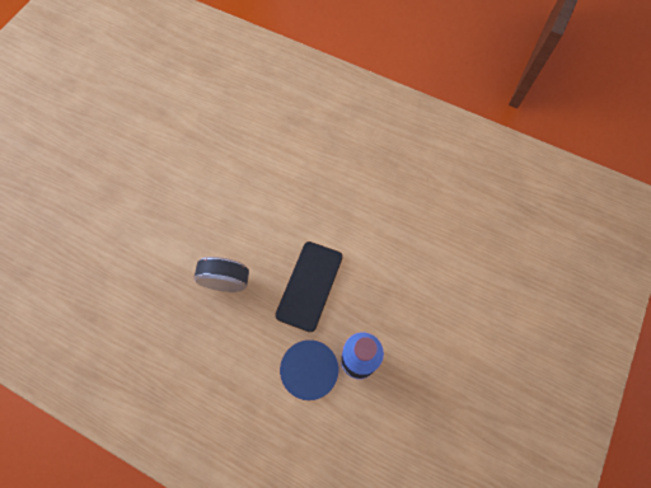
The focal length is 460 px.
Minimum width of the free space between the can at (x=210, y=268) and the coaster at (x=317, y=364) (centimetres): 12.0
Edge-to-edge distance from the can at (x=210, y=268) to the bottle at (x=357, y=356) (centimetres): 18.4
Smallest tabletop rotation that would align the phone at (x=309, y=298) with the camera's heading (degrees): 20
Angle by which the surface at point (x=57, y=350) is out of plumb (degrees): 90
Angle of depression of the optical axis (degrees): 69
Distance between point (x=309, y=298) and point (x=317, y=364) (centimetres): 10.8
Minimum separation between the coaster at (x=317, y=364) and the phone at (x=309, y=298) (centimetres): 1.2
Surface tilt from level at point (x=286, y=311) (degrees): 0
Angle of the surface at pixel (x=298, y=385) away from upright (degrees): 90
